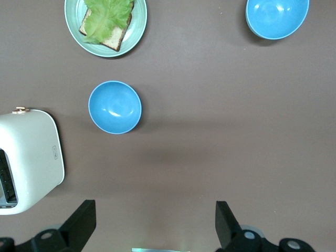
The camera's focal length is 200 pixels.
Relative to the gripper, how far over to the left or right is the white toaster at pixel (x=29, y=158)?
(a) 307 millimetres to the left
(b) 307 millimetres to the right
(a) 307 millimetres to the left
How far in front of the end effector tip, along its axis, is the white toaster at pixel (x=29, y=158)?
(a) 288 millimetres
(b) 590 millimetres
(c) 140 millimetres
(a) 288 millimetres
